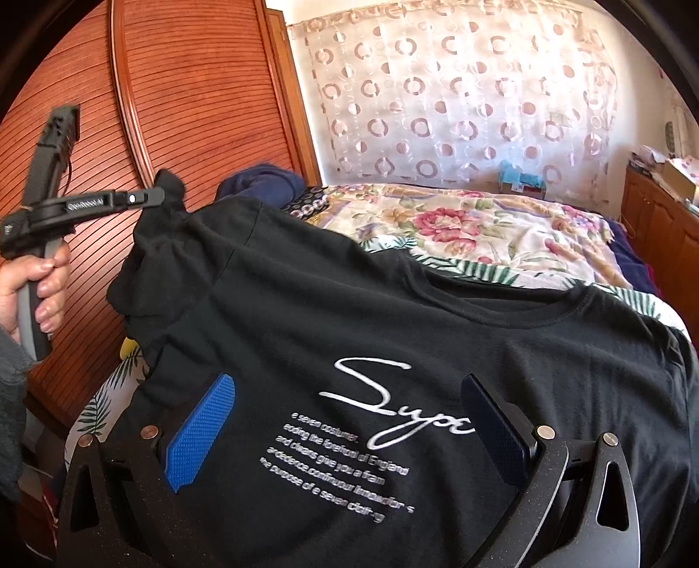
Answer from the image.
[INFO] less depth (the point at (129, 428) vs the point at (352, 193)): the point at (129, 428)
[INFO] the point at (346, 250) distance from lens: 31.8 cm
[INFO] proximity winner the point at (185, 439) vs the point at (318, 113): the point at (185, 439)
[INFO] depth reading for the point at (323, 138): 190.8 cm
